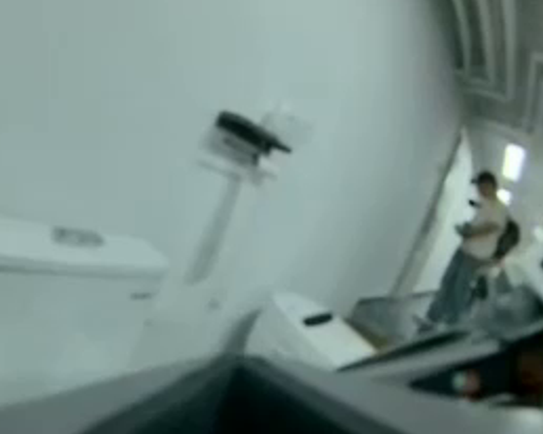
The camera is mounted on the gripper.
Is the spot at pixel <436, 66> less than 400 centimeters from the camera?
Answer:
yep
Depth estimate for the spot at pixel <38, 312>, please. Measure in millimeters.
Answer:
approx. 412 millimeters
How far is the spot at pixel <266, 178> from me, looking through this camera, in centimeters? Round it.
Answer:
approx. 120 centimeters
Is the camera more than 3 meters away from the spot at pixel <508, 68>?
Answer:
nope
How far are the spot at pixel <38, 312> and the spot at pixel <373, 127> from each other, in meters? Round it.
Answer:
approx. 1.69 meters
